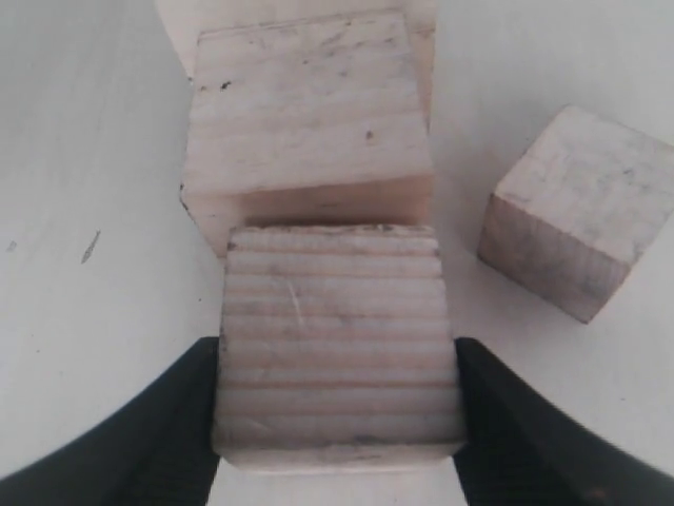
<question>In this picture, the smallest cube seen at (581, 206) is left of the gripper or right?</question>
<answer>right</answer>
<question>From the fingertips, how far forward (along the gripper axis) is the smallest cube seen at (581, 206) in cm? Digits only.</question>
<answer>2.2</answer>
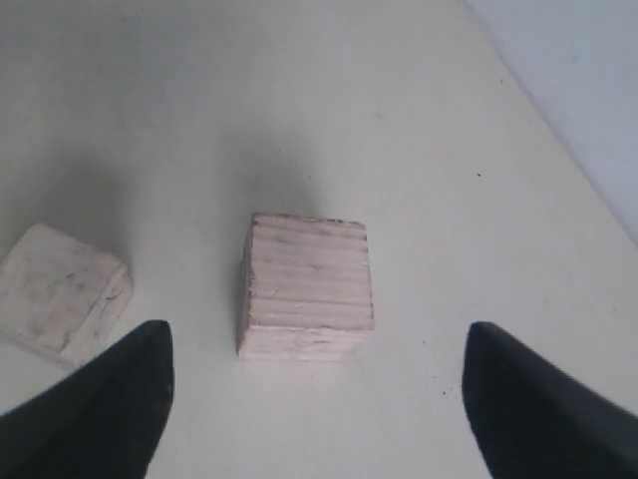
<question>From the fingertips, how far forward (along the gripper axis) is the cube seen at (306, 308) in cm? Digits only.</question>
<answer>6.2</answer>
